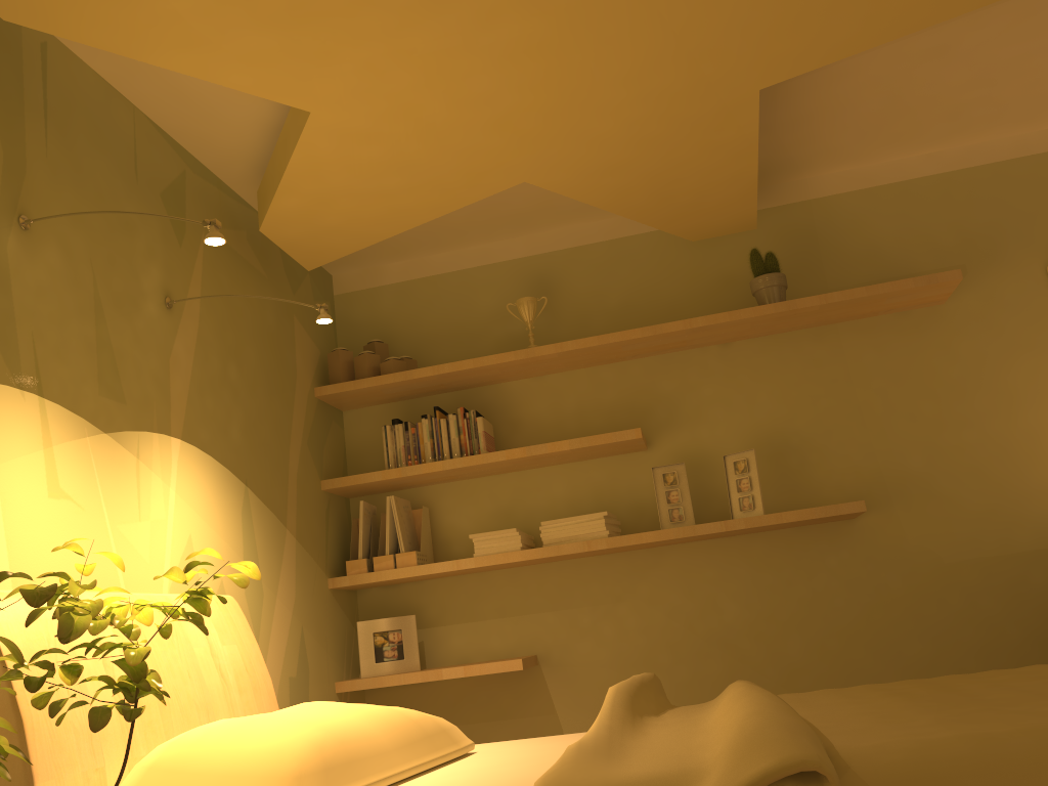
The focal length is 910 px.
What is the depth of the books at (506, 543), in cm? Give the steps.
Opposite edges: (474, 544), (534, 543)
Physical span ≈ 24.3 cm
Span in the image = √((534 − 474)² + (544 − 543)²) = 60 px
Distance from the camera = focal length × physical span / span in the image = 910 × 24.3 / 60 = 368.6 cm
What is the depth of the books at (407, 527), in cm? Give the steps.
Opposite edges: (398, 496), (409, 552)
Physical span ≈ 23.4 cm
Span in the image = √((409 − 398)² + (552 − 496)²) = 57 px
Distance from the camera = focal length × physical span / span in the image = 910 × 23.4 / 57 = 373.6 cm
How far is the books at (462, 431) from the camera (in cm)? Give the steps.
Opposite edges: (460, 406), (465, 456)
Physical span ≈ 21.2 cm
Span in the image = √((465 − 460)² + (456 − 406)²) = 50 px
Distance from the camera = focal length × physical span / span in the image = 910 × 21.2 / 50 = 385.8 cm
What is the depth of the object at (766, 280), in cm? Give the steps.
Opposite edges: (755, 248), (765, 304)
Physical span ≈ 23.2 cm
Span in the image = √((765 − 755)² + (304 − 248)²) = 57 px
Distance from the camera = focal length × physical span / span in the image = 910 × 23.2 / 57 = 370.4 cm
